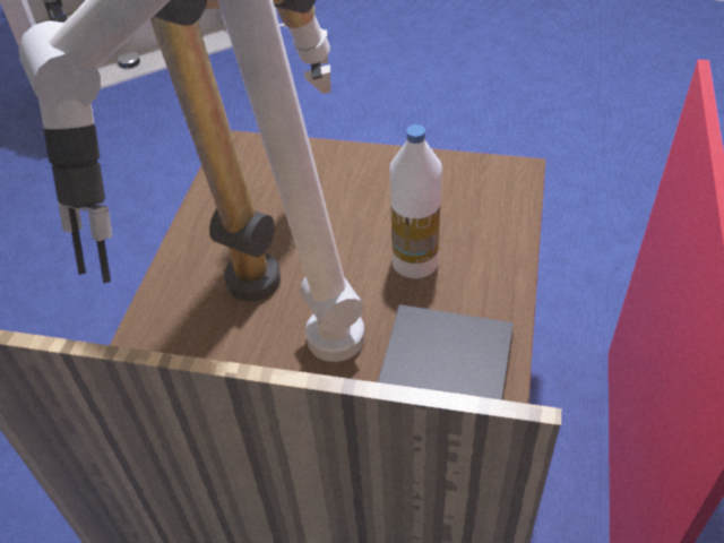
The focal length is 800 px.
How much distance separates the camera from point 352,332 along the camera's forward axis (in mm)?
1368

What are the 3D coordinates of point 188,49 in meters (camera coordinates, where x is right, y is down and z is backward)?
(-0.232, -0.298, -1.065)

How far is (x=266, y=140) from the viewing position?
1025 mm

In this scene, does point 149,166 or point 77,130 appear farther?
point 149,166

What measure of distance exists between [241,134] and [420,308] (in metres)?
0.667

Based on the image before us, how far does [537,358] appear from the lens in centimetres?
215.6

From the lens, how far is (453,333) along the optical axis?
1370 millimetres

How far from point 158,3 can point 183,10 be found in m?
0.138

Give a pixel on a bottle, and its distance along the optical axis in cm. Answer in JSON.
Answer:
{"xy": [415, 206], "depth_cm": 135.6}

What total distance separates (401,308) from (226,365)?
54.1 centimetres

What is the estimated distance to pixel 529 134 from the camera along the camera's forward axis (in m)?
2.802

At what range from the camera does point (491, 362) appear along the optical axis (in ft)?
4.348

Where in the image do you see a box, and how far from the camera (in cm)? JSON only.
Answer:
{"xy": [447, 353], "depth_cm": 134.2}

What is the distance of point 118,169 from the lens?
2.777 metres

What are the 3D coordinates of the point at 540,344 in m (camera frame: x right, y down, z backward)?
(0.489, 0.200, -2.186)

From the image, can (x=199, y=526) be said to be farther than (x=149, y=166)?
No

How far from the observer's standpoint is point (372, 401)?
35.05 inches

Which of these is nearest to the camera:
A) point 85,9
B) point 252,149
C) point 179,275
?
point 85,9

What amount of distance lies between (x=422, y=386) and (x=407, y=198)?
31.5cm
